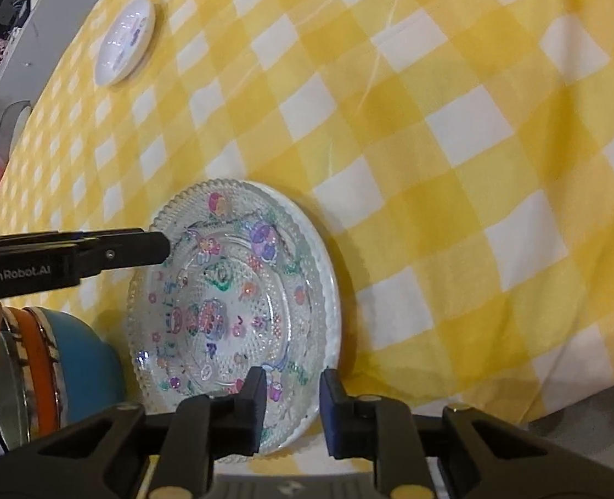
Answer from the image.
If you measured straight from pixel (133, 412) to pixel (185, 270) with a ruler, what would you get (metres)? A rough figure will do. 0.15 meters
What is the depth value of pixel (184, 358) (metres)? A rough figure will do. 0.22 meters
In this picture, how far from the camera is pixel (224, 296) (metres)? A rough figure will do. 0.21 meters
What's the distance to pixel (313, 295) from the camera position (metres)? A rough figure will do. 0.17 meters
